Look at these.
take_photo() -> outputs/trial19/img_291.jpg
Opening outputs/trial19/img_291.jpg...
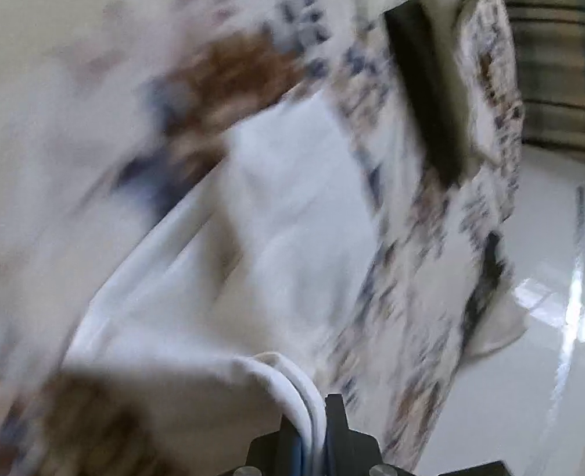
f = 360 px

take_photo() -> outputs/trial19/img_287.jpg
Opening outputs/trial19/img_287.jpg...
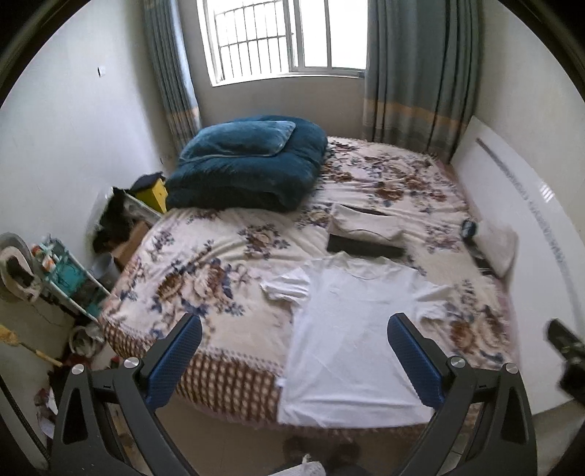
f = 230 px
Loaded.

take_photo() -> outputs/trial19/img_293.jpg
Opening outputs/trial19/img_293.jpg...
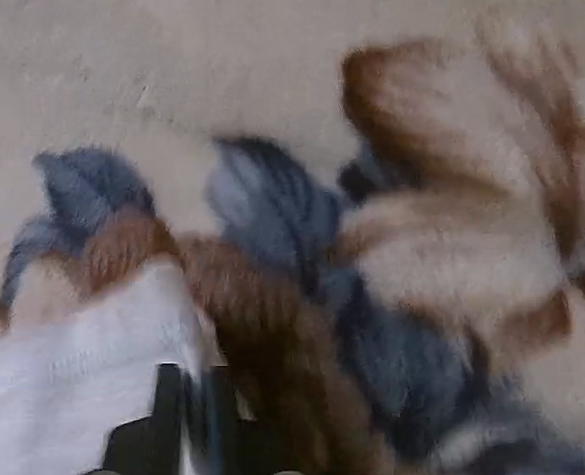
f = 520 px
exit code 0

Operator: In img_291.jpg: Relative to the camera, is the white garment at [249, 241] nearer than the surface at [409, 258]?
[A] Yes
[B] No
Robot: [A]
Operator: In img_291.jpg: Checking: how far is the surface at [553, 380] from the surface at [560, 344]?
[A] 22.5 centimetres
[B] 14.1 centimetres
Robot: [B]
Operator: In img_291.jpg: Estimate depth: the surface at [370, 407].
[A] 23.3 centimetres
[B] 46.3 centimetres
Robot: [B]
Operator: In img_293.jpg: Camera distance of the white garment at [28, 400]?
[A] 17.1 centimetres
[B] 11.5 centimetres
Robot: [A]
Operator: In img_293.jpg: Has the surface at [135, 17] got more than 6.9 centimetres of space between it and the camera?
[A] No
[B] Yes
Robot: [B]
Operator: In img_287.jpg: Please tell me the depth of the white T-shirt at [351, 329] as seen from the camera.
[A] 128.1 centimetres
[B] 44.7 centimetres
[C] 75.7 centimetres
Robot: [C]
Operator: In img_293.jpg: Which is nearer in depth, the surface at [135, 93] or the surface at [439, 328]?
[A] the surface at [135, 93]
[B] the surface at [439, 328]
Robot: [B]
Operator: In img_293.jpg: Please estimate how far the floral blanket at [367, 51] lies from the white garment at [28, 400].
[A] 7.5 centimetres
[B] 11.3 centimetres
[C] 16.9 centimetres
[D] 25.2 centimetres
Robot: [C]
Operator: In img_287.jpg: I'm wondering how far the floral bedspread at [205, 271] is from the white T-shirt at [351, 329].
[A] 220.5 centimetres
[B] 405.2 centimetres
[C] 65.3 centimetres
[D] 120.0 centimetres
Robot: [C]
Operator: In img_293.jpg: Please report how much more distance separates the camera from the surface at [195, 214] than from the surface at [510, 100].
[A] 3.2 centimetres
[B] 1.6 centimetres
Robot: [A]
